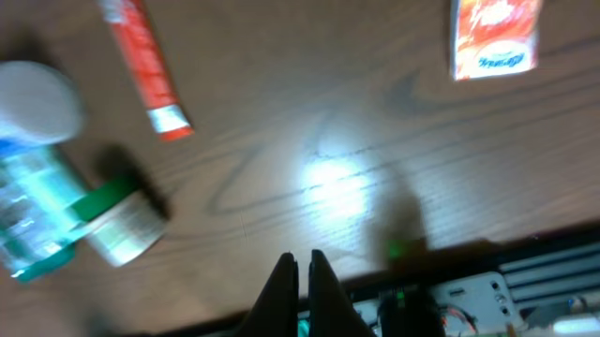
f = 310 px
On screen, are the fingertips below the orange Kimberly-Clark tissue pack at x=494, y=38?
yes
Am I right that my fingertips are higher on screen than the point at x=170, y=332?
yes
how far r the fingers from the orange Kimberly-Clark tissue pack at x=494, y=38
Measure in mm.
217 mm
